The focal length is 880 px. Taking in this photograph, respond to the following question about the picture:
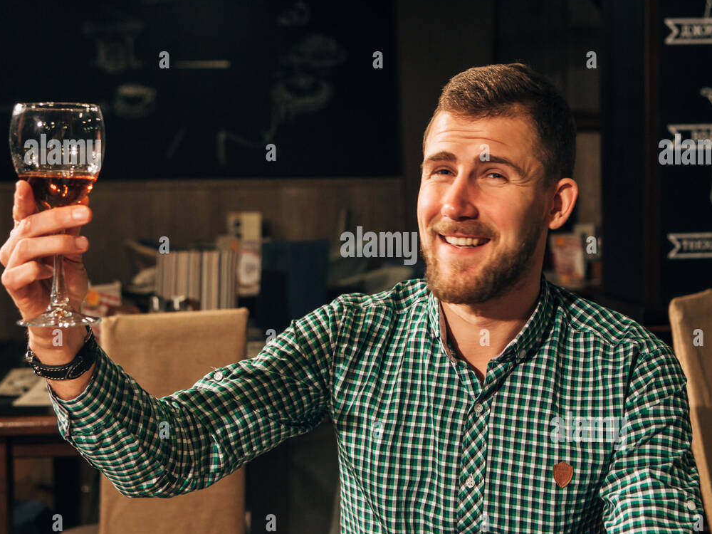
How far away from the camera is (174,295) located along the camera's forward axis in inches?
142

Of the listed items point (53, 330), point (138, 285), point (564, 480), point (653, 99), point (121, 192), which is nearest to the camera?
point (53, 330)

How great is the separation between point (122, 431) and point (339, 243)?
559 centimetres

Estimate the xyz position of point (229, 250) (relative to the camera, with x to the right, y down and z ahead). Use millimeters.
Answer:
(-643, -85, 4489)

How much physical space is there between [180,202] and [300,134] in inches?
42.9

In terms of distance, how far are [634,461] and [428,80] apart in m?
5.70

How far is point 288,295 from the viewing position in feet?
12.6

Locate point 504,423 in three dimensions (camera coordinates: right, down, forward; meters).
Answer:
(0.22, 0.23, 1.27)

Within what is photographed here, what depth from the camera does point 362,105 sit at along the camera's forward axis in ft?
23.1

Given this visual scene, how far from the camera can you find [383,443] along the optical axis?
130cm

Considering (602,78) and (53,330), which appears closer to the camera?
(53,330)

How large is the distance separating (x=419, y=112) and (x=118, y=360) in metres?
4.84

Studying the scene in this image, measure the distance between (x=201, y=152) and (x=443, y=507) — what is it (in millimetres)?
5951

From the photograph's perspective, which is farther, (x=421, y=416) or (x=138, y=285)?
(x=138, y=285)

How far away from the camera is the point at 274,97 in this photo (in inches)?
273

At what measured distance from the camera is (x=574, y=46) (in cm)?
680

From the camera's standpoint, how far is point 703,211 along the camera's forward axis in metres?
3.15

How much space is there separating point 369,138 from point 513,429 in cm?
593

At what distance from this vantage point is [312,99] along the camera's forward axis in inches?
275

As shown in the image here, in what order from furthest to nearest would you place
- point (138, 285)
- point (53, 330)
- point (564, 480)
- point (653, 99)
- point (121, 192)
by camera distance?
point (121, 192)
point (138, 285)
point (653, 99)
point (564, 480)
point (53, 330)

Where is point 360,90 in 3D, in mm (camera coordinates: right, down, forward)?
(38, -1415, 7037)

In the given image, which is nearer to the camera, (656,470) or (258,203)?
(656,470)

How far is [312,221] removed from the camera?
6.88 meters
